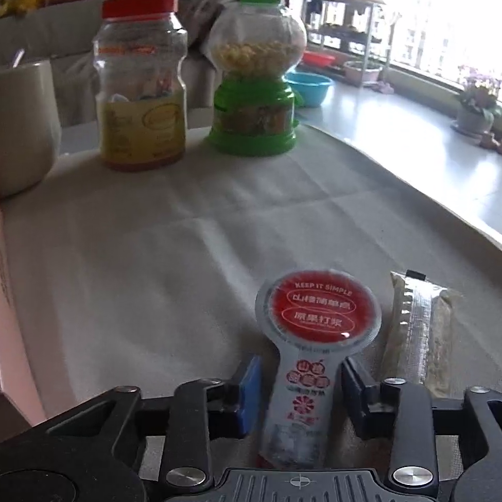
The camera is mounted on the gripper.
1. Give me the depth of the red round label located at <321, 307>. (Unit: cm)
17.6 cm
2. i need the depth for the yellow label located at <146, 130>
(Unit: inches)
11.1 in
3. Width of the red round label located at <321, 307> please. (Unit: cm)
4.9 cm
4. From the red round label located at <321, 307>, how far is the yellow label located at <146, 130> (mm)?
215 mm
